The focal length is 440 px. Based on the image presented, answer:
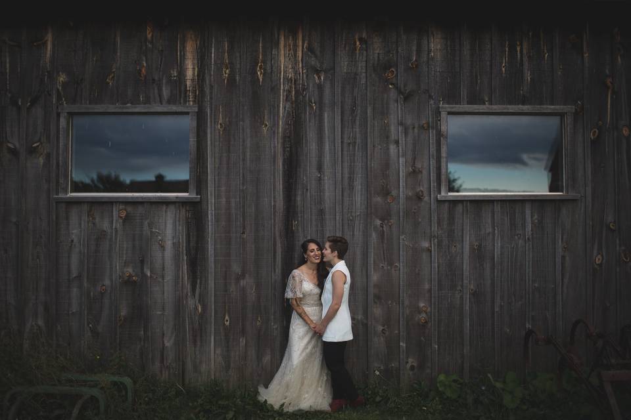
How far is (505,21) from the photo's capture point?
15.6 feet

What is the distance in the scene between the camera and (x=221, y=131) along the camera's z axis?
4609mm

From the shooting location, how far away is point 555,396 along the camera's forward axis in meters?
4.25

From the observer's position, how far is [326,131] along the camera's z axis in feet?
15.2

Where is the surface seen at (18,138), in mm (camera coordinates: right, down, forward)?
(-3077, -745, 4586)

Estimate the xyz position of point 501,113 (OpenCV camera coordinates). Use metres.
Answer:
(2.00, -1.04, 4.77)

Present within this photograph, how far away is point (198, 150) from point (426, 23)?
278cm

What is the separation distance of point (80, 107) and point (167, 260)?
181cm

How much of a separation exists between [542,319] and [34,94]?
582 cm

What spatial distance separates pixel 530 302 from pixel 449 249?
1.03 m

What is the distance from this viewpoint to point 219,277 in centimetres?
458

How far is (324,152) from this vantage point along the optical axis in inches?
183

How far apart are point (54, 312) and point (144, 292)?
3.03ft

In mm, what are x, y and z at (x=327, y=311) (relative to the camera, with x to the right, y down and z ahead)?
(114, 951, 4152)

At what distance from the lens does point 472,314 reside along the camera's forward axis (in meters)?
4.67

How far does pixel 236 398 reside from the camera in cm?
430

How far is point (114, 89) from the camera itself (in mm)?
4594

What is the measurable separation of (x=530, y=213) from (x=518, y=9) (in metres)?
2.20
